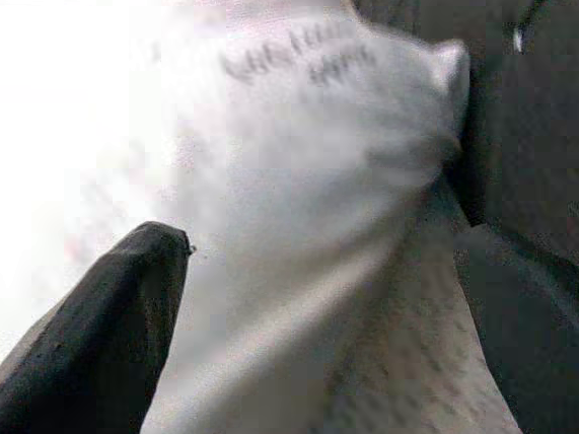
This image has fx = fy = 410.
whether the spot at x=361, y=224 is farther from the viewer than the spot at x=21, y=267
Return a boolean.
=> True
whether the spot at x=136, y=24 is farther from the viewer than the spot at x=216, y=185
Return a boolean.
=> True
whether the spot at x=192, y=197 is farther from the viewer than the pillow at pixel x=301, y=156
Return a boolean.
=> False
